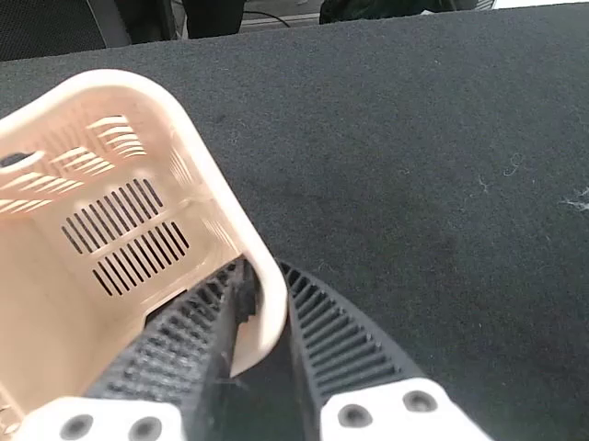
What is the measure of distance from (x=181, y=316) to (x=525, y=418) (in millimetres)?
181

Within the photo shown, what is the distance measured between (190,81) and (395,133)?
163mm

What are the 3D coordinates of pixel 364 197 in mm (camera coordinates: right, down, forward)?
(47, -10, 262)

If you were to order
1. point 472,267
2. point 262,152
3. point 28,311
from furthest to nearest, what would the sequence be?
point 262,152 → point 472,267 → point 28,311

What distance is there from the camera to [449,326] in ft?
0.721

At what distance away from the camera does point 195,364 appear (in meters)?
0.091

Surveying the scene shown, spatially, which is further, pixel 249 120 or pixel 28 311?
pixel 249 120

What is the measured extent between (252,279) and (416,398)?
0.056 metres

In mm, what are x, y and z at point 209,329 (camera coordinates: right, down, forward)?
(-19, 28, 101)

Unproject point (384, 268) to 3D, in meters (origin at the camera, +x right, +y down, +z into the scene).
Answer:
(0.054, 0.031, 0.238)

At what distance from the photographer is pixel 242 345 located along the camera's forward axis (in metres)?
0.115

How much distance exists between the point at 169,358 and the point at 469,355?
0.566 feet

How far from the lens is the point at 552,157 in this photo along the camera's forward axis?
26.3 cm

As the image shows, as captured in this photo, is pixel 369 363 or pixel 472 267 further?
pixel 472 267

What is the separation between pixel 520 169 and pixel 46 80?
1.180ft

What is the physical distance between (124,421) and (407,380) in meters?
0.053

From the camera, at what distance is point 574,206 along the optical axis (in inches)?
9.67

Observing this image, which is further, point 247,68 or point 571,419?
point 247,68

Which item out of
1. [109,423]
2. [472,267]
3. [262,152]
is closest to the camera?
[109,423]

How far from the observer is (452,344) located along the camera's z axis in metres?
0.215

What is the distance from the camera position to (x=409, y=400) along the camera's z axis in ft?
0.259

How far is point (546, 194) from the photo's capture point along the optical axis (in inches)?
9.89

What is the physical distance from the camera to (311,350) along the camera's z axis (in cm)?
9.3
